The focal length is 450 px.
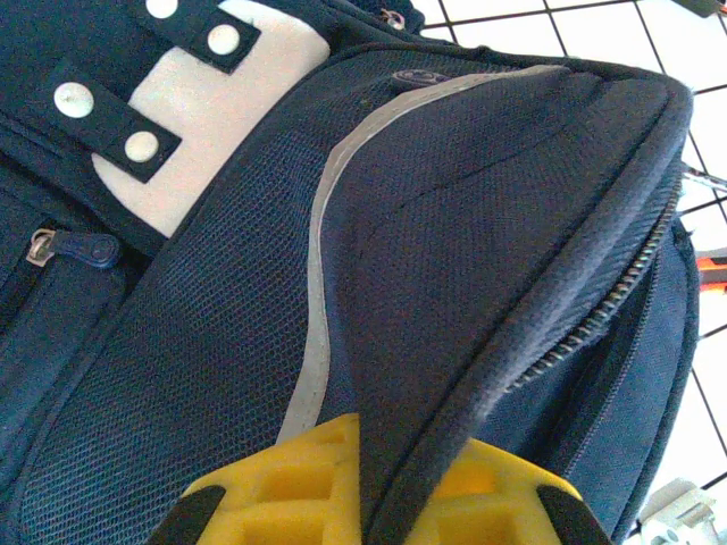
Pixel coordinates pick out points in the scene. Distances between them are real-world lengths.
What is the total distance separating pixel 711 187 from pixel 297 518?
18.72 inches

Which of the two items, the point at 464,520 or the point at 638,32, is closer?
the point at 464,520

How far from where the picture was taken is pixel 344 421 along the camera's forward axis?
0.085 meters

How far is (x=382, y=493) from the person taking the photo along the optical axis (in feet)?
0.195

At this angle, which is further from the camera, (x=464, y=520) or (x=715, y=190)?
(x=715, y=190)

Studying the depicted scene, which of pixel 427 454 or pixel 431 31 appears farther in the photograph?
pixel 431 31

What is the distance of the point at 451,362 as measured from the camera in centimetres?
6.4

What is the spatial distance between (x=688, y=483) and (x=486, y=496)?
36.9 centimetres

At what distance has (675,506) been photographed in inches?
12.34

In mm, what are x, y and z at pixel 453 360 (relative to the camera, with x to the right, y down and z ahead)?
(13, 12, 64)

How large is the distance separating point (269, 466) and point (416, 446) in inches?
0.98

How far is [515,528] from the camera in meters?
0.057

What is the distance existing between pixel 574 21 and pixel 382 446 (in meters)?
0.444

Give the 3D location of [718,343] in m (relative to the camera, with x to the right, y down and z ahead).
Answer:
(0.292, 0.056, 0.364)

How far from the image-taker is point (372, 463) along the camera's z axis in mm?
65

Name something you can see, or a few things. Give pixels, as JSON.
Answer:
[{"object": "zip", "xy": [591, 329]}]

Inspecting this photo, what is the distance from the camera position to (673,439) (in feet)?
1.103

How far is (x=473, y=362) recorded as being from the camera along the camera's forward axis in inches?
2.44
